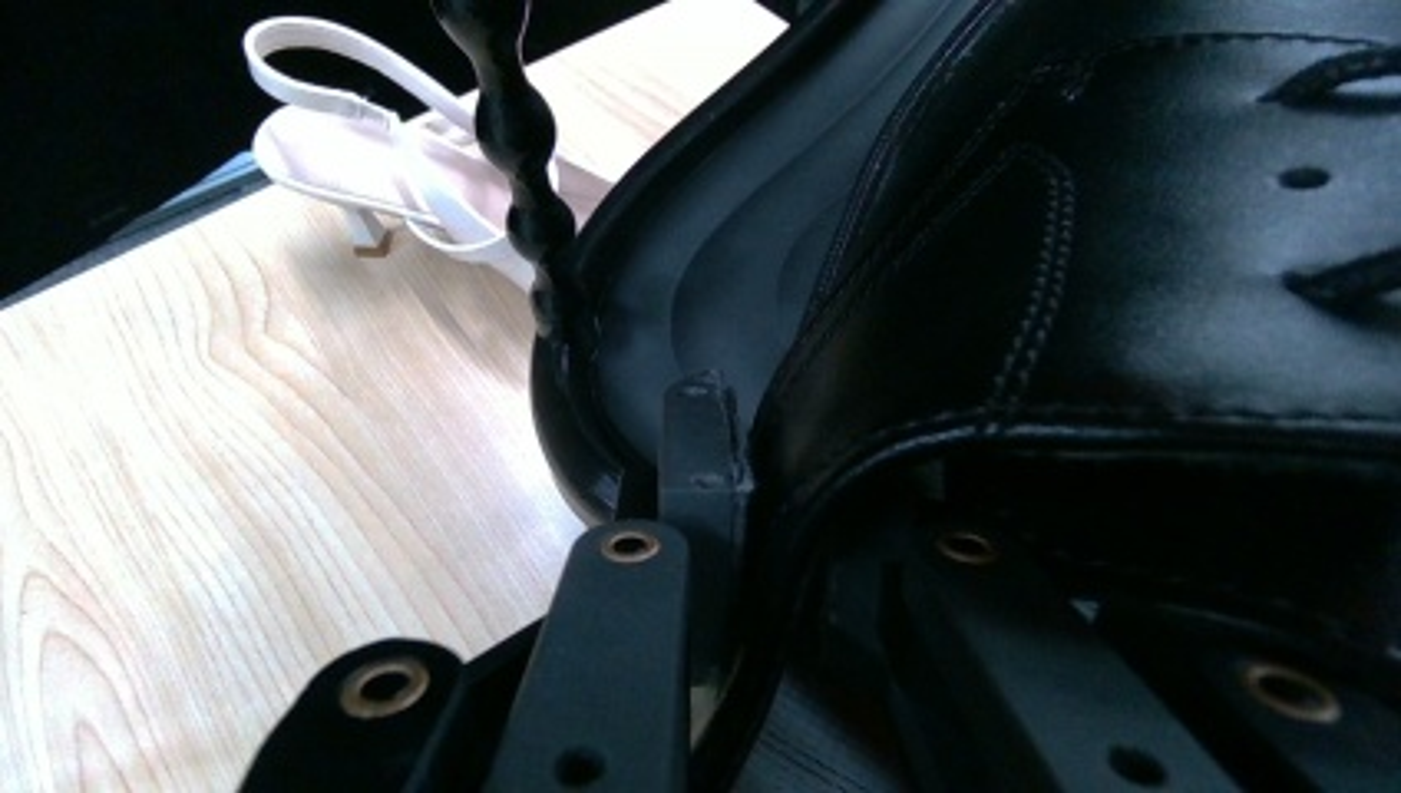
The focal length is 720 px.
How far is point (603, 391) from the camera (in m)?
0.20
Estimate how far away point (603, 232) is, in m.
0.20
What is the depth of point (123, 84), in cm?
88.2
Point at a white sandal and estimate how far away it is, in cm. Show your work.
Position in the image: (368, 160)
Edge pixels: (345, 211), (447, 89)
Size in pixels = √((447 − 345)² + (211 − 89)²) = 159 px
True size ≈ 6.7 cm
Depth = focal length × true size ÷ size in pixels = 720 × 6.7 ÷ 159 = 30.3 cm
